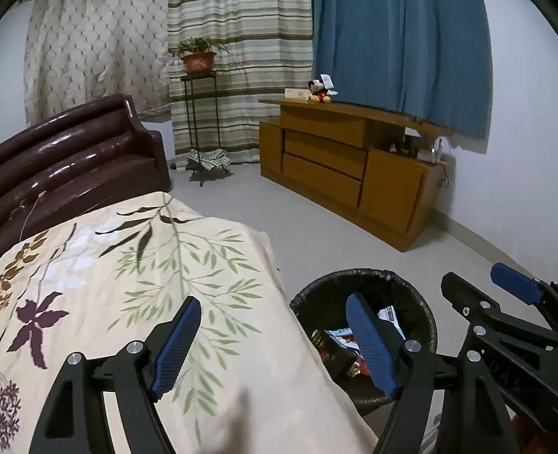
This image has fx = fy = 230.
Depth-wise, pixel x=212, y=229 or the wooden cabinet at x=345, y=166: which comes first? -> pixel x=212, y=229
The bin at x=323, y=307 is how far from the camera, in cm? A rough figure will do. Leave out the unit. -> 40
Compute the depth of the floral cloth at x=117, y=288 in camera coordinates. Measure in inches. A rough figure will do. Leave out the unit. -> 9
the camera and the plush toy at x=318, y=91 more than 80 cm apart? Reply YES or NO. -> YES
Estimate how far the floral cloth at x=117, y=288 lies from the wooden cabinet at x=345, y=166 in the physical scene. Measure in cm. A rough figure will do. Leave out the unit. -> 129
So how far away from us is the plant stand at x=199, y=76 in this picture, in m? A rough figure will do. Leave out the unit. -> 1.55
